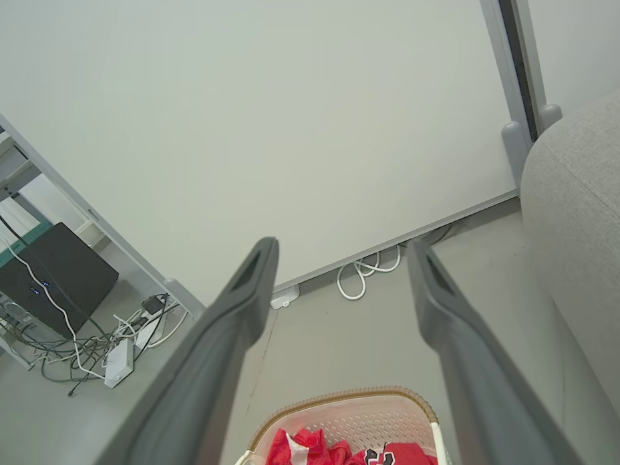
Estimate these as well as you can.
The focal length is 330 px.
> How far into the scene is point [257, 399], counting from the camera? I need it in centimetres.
approximately 78.1 centimetres
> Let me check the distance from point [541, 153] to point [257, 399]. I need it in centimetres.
approximately 75.9 centimetres
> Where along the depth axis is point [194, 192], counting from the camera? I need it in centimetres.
approximately 81.0 centimetres
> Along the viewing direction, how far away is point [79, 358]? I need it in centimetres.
approximately 150.2 centimetres
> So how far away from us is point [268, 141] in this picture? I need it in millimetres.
approximately 717 millimetres
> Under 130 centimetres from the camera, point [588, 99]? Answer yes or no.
yes
